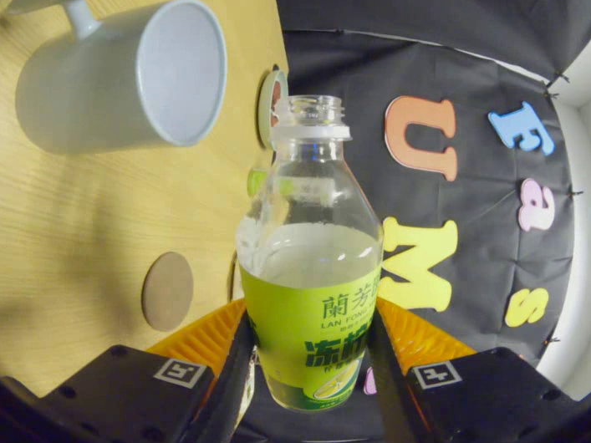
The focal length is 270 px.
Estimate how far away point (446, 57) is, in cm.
85.8
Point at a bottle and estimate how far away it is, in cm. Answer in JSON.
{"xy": [311, 262], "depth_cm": 9.0}
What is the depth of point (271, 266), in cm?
9.2
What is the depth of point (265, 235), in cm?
9.5
